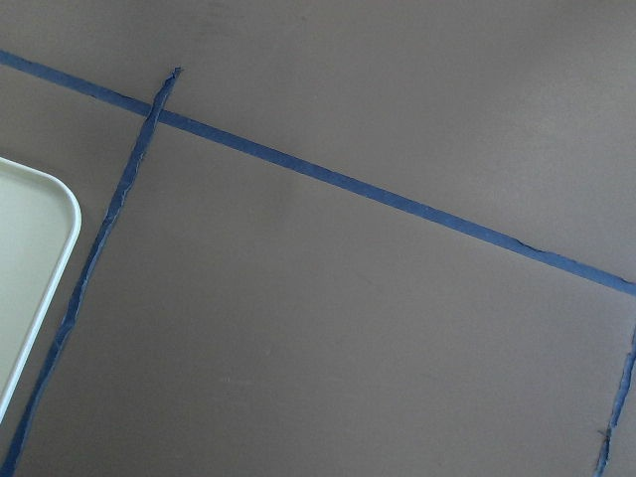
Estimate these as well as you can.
How much is the distance from the point at <149, 75> to the point at <280, 165>? Measure in millimetres.

around 120 millimeters

How far does the camera sit from the point at <120, 144>? Measure in millimetres.

around 341 millimeters

How far is the point at <413, 195> from me, looking through this camera? Measure in millimetres.

around 351 millimeters

Is the point at <149, 75> in excess of 600 millimeters from the lens? Reply YES or NO.

NO

Work out how far the point at <279, 398> is from the camera's viewpoint. Measure in millimetres.

around 332 millimeters

